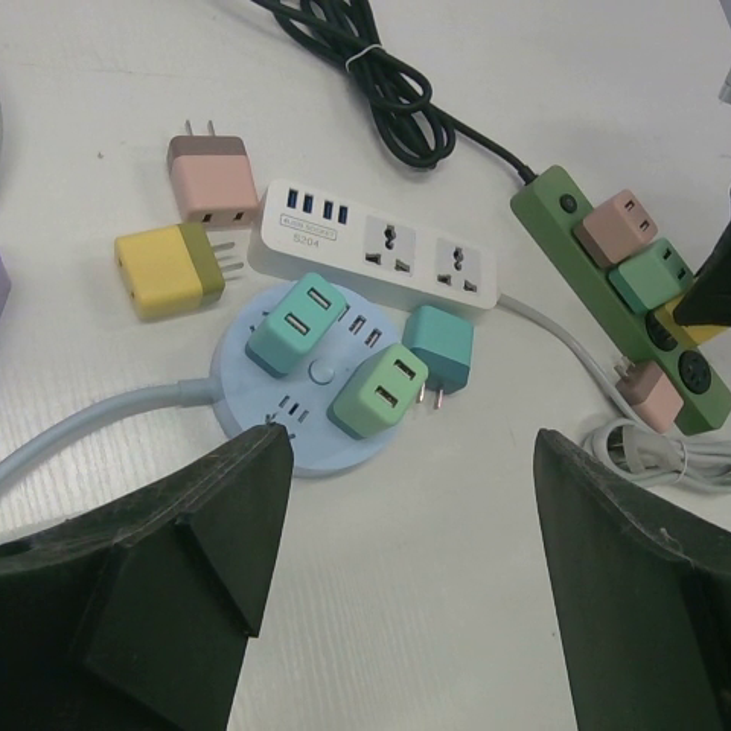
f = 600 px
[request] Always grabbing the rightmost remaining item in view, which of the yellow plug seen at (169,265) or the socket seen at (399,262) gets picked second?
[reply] The yellow plug
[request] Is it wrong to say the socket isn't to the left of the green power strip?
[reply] Yes
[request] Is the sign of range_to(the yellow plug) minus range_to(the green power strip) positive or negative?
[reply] Negative
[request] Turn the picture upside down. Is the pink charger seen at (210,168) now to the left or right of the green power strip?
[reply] Right
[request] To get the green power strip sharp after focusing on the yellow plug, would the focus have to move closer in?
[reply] No
